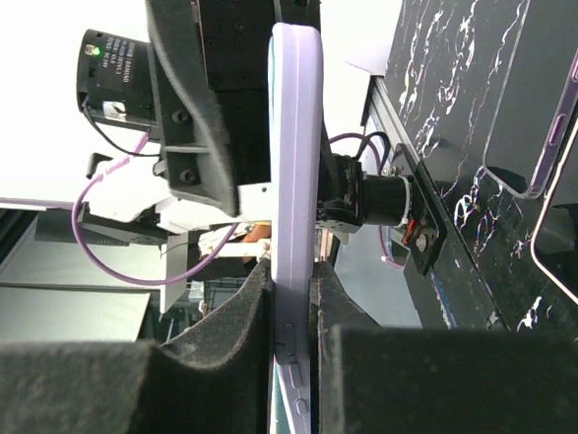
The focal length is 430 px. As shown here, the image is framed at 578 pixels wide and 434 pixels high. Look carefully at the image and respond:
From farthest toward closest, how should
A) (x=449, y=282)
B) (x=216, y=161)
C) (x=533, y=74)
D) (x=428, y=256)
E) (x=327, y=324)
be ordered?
(x=428, y=256)
(x=449, y=282)
(x=533, y=74)
(x=216, y=161)
(x=327, y=324)

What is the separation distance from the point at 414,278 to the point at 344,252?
417mm

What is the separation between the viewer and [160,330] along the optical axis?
10.237ft

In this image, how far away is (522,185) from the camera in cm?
28.9

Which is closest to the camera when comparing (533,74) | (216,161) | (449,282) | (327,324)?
(327,324)

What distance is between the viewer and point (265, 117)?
0.764 feet

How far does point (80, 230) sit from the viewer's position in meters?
0.53

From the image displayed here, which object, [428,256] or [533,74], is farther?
[428,256]

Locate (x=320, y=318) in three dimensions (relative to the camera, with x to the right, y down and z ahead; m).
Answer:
(0.007, 0.021, 0.090)

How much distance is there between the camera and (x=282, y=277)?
0.12 meters

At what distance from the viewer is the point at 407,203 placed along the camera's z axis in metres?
0.50

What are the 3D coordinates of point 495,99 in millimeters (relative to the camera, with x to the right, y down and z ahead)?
(176, -100, 351)

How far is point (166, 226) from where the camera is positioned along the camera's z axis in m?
0.56

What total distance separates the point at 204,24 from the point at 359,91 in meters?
0.59

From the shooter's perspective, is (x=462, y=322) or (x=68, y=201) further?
(x=68, y=201)

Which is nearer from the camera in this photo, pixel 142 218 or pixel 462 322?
pixel 462 322

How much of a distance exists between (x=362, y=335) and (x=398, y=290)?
547 millimetres

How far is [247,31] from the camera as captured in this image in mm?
221

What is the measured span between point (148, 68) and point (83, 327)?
10.413 ft

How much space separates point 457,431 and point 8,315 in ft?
11.91

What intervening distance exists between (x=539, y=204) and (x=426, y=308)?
208mm

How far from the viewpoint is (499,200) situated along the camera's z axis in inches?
13.09

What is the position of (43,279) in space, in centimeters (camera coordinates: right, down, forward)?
(-181.1, 46.4, 326.5)
